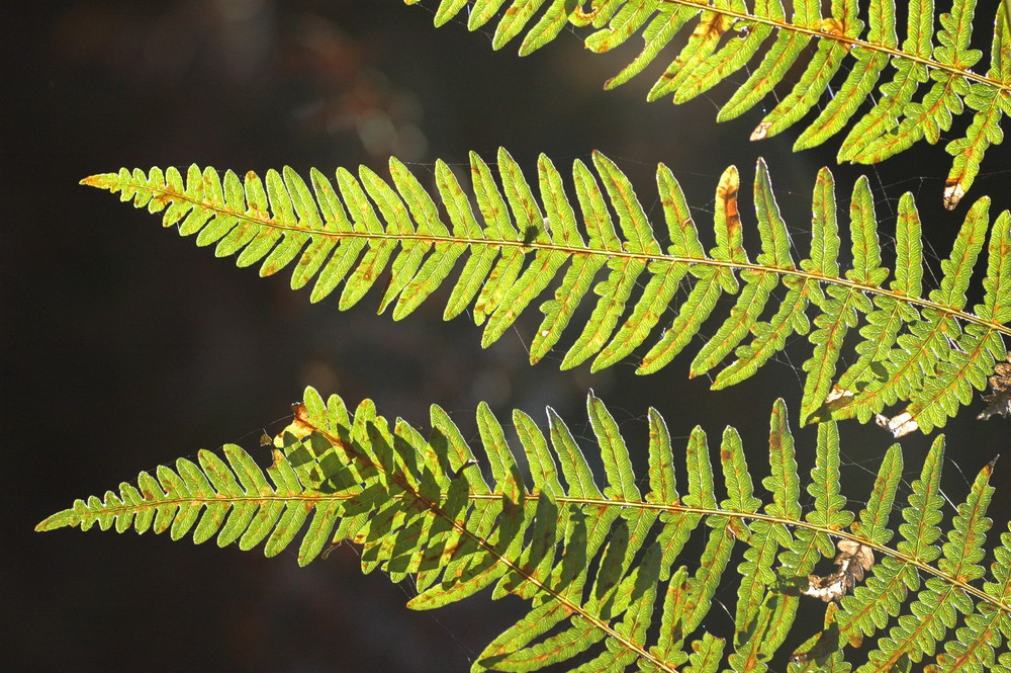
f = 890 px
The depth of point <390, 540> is 17 centimetres.
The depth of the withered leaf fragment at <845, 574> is 18 centimetres.
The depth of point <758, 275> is 17 centimetres.
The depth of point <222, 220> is 18 centimetres.
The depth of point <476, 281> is 18 centimetres.
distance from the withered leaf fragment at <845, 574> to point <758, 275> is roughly 6 centimetres
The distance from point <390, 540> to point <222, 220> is 7 centimetres.
